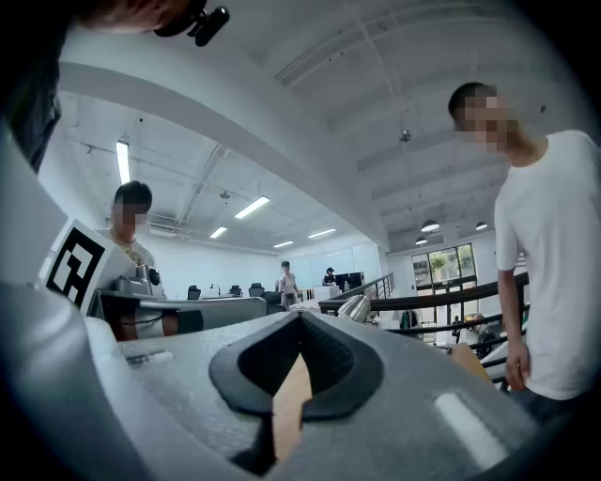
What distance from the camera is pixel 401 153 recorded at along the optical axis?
255.5 cm

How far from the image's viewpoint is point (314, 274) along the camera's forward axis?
600.4 cm

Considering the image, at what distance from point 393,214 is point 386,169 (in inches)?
91.98

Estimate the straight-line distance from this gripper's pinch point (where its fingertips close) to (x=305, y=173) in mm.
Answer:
1335

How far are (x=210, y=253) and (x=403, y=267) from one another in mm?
8293

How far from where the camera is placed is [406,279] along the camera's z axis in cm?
533.3

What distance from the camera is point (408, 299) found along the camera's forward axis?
78.5 cm

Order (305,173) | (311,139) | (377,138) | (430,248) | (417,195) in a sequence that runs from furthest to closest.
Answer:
(430,248) → (417,195) → (377,138) → (311,139) → (305,173)

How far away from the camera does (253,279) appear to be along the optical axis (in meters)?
6.215

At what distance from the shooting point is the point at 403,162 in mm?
2765

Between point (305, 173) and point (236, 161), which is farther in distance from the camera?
point (236, 161)

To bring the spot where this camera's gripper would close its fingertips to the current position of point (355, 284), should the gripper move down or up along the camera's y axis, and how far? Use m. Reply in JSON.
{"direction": "down", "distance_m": 1.190}

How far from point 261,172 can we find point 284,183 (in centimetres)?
65.4

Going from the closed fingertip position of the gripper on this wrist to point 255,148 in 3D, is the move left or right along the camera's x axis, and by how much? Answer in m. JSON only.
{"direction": "left", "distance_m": 0.334}

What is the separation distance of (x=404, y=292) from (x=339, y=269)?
321.0 cm

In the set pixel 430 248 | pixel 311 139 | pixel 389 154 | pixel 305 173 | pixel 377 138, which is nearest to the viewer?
pixel 305 173

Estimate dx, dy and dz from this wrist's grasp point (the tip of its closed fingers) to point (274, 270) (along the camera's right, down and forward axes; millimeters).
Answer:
(-1343, 1471, 6793)

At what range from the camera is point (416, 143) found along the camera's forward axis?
218.8 centimetres

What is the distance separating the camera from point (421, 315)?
502.4cm

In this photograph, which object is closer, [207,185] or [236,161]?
[236,161]

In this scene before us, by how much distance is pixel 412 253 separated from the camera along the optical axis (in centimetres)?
541.9

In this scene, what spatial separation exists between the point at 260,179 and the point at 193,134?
170.6 centimetres

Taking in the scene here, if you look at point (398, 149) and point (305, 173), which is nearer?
point (305, 173)

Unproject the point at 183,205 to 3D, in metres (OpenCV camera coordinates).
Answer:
(-3.432, -1.000, 3.351)

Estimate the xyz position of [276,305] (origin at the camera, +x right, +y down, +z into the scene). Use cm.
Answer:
(-27.1, 71.4, 143.1)

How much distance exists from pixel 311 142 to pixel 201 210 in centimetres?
407.7

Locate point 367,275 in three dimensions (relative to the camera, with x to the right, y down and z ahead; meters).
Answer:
(2.453, 1.345, 4.899)
